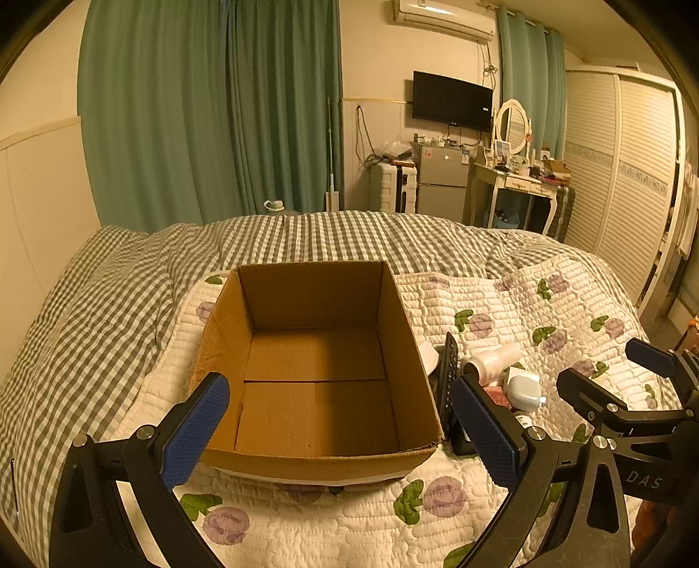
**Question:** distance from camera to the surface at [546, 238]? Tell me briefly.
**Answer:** The depth is 0.606 metres.

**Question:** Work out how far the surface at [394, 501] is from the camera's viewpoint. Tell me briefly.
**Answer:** The depth is 0.205 metres.

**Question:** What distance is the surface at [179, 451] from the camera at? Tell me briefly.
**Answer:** 0.064 metres.

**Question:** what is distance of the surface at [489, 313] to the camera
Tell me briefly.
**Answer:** 0.408 metres or so.

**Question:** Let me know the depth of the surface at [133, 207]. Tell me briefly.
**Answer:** Estimated at 0.916 metres.

